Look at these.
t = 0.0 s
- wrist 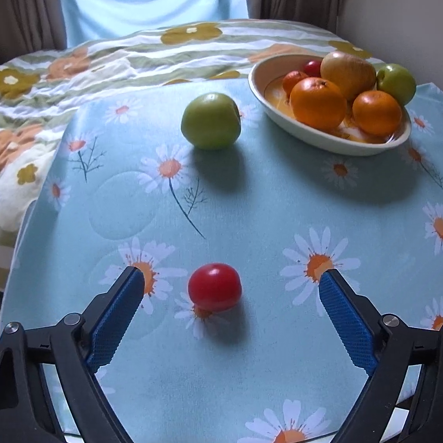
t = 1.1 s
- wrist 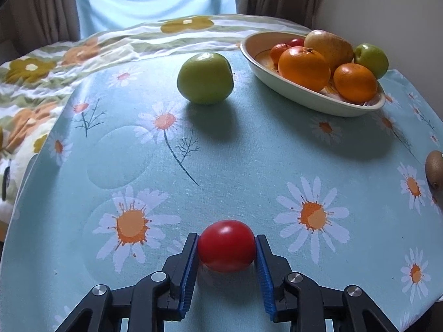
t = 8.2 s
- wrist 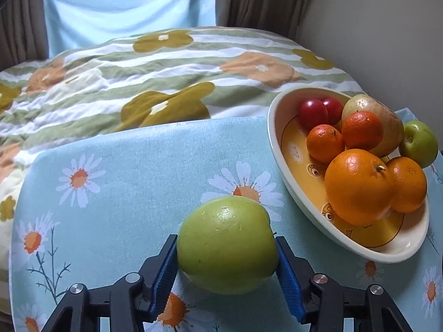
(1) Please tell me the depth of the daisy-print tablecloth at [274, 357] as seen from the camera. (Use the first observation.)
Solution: roughly 13.2 cm
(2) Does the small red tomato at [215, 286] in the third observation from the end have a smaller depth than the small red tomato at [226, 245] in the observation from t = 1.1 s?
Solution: no
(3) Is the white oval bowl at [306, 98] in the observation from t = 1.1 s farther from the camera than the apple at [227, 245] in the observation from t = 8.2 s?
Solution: yes
